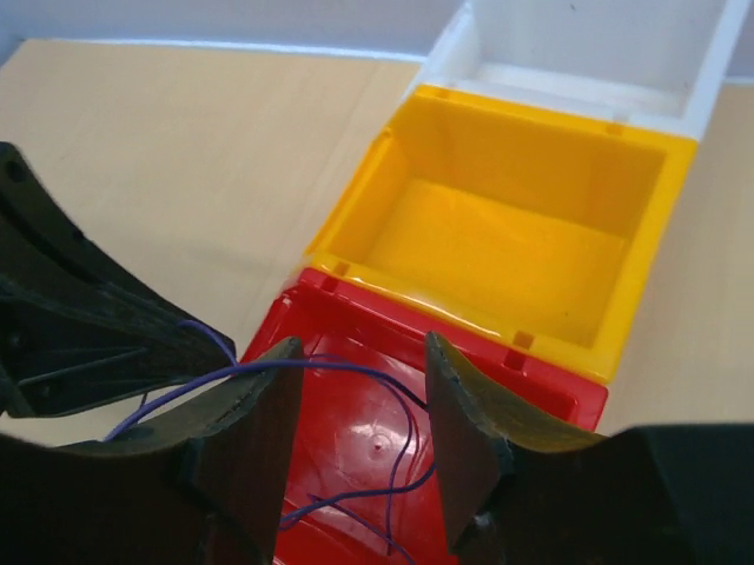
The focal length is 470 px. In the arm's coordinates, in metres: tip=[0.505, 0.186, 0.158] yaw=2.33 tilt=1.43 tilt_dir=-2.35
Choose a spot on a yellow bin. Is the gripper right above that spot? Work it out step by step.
Yellow bin: at (507, 218)
Where the gripper would land: (426, 435)
Offset right in the image ≈ 0.062 m
Offset up in the image ≈ 0.126 m
Image right, in the arm's axes = (cos(yaw), sin(yaw)) = (cos(2.33), sin(2.33)) = (-0.688, 0.725)
Image up, in the arm's axes = (-sin(yaw), cos(yaw)) = (-0.725, -0.688)
Move = offset right × image right + offset up × image up = 0.062 × (-0.688, 0.725) + 0.126 × (-0.725, -0.688) = (-0.134, -0.042) m
New position = tip + move = (0.505, 0.186) + (-0.134, -0.042) = (0.371, 0.144) m
Distance to move = √((-0.134)² + (-0.042)²) = 0.140 m
Lined up (within 0.02 m)? 0.140 ≥ 0.02, so no
